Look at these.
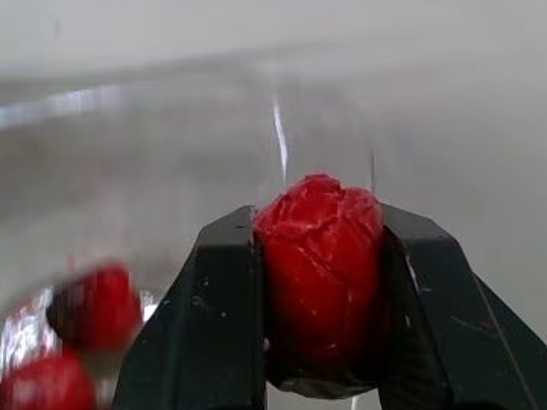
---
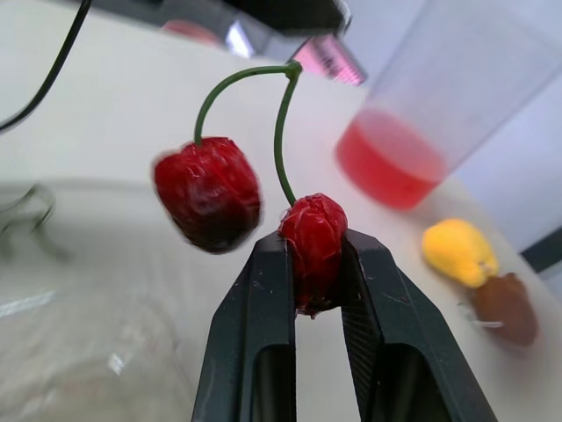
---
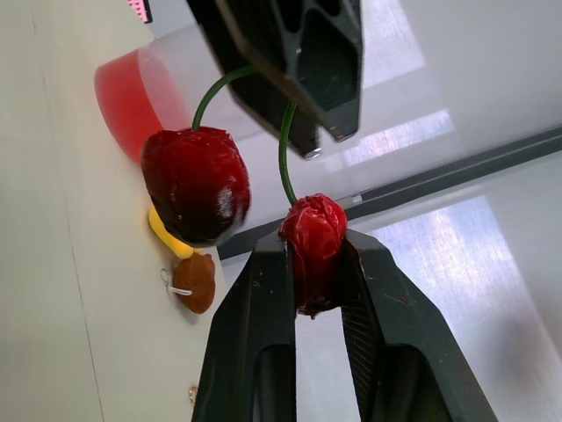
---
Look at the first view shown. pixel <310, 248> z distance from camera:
7.7 cm
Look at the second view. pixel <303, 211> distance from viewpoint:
8.6 cm
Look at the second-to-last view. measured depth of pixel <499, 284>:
40.6 cm
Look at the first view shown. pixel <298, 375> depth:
7.9 cm
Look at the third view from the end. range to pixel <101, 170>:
25.5 cm
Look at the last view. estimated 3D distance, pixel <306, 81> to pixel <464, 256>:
80.1 cm
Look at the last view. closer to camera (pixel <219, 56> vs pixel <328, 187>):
pixel <219, 56>
